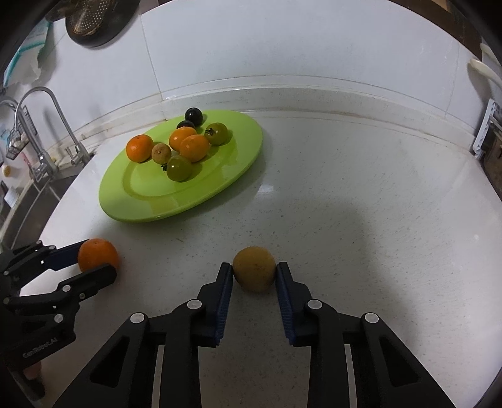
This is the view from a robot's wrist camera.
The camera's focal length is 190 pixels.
Seen from the camera, the yellow-brown round fruit at (254, 268) lies at a depth of 0.108 meters.
Measured across, the yellow-brown round fruit at (254, 268) comes to 0.025 meters.
The estimated depth of the green plate at (131, 204) from the camera is 0.168 meters.
